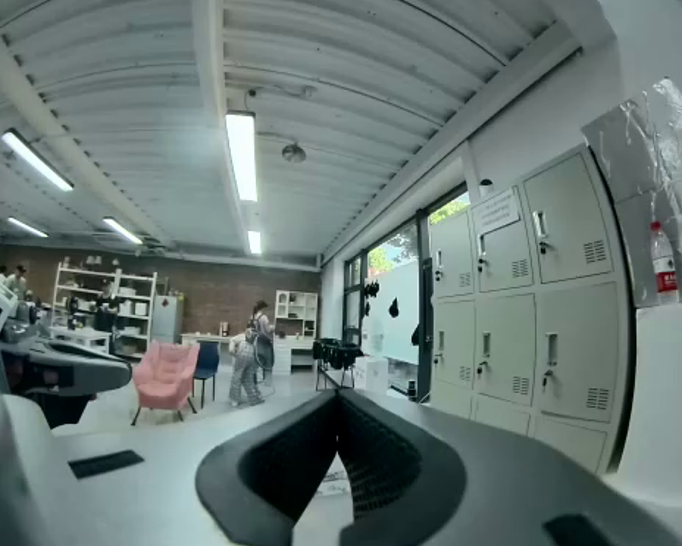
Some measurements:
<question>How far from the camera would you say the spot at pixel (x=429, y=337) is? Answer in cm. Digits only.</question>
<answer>216.9</answer>
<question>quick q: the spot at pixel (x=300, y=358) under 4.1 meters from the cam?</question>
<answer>No</answer>
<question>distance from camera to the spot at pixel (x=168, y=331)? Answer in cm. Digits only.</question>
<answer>404.5</answer>
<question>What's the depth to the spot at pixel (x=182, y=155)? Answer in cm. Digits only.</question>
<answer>199.1</answer>
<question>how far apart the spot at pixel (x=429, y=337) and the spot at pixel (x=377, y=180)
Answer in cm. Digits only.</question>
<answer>188.2</answer>
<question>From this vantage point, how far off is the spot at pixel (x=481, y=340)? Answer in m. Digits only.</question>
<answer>0.878</answer>
